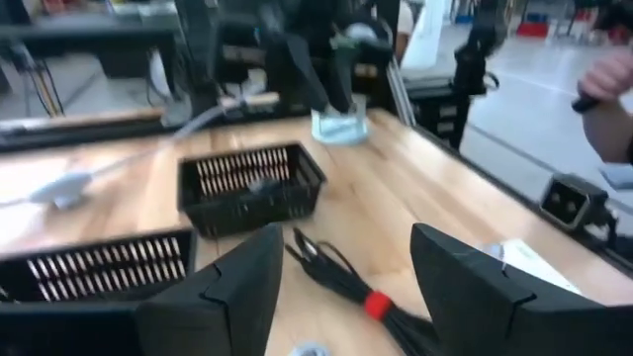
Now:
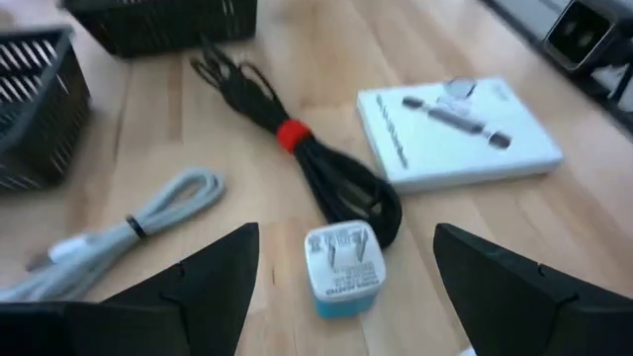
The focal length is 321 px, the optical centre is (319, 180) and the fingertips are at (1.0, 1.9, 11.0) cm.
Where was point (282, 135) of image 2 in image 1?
[370, 306]
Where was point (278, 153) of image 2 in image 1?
[365, 321]
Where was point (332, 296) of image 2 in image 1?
out of view
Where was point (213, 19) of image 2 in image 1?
[278, 207]
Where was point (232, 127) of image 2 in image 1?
[319, 298]
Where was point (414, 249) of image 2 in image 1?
out of view
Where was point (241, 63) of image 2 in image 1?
[319, 242]
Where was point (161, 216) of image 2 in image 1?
out of view
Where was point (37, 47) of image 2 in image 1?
[165, 244]
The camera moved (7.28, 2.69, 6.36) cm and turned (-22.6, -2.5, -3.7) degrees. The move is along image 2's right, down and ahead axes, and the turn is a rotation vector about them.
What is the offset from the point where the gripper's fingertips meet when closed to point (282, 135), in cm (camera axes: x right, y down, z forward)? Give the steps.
Match in image 1: (370, 306)
Lens distortion: small
Corrected for the turn = (370, 306) rotated by (22.6, 2.5, 3.7) degrees = (377, 177)
Shift in x = 377 − 282 = 95 px
Pixels from centre = 377 − 319 = 58 px
Depth = (focal length × move right − pixels from centre × move ahead) ÷ shift = (321 × 7.28 − 58 × 6.36) ÷ 95 = (2336.88 − 368.88) ÷ 95 = 1968 ÷ 95 = 20.7 cm
Right of the camera = (x − centre x) × depth ÷ focal length = (282 − 319) × 20.7 ÷ 321 = -2.4 cm
Down from the camera = (y − centre y) × depth ÷ focal length = (135 − 180) × 20.7 ÷ 321 = -2.9 cm
From the fingertips = (right, down, depth) − fingertips = (-2.4, -2.9, 20.7) − (1.0, 1.9, 11.0) = (-3.4, -4.8, 9.7) cm
Would closing now pinch that exact spot? no
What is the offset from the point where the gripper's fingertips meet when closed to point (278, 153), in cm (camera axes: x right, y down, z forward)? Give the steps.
Match in image 1: (365, 321)
Lens distortion: small
Corrected for the turn = (365, 321) rotated by (22.6, 2.5, 3.7) degrees = (370, 190)
Shift in x = 370 − 278 = 92 px
Pixels from centre = 370 − 319 = 51 px
Depth = (focal length × move right − pixels from centre × move ahead) ÷ shift = (321 × 7.28 − 51 × 6.36) ÷ 92 = (2336.88 − 324.36) ÷ 92 = 2012.52 ÷ 92 = 21.9 cm
Right of the camera = (x − centre x) × depth ÷ focal length = (278 − 319) × 21.9 ÷ 321 = -2.8 cm
Down from the camera = (y − centre y) × depth ÷ focal length = (153 − 180) × 21.9 ÷ 321 = -1.8 cm
From the fingertips = (right, down, depth) − fingertips = (-2.8, -1.8, 21.9) − (1.0, 1.9, 11.0) = (-3.8, -3.7, 10.9) cm
Would closing now pinch that exact spot? no
